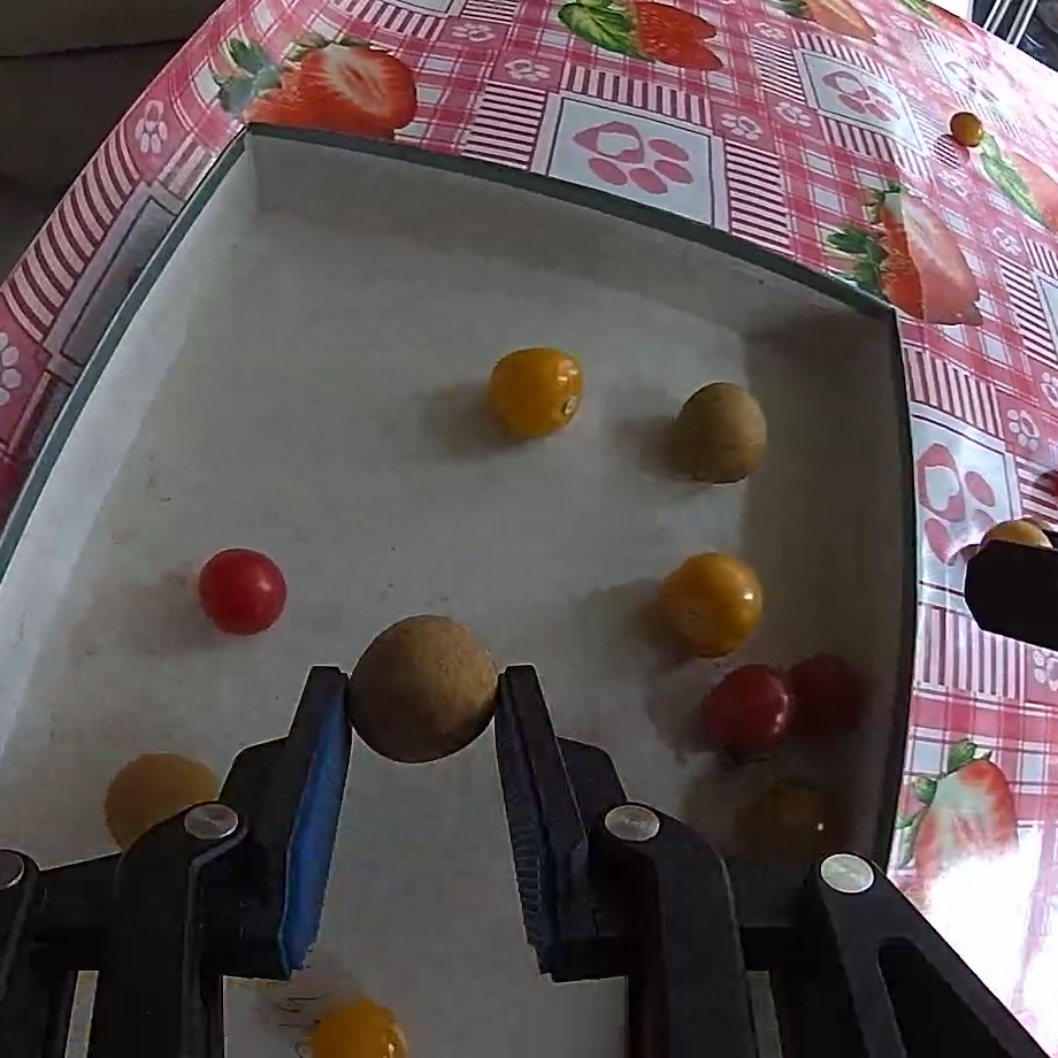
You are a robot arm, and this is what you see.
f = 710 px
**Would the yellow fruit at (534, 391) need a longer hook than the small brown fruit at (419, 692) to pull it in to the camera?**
yes

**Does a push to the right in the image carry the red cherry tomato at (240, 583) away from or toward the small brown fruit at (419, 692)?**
toward

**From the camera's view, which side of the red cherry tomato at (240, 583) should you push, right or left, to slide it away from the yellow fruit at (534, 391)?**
right

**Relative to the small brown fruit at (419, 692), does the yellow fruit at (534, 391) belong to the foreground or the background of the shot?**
the background

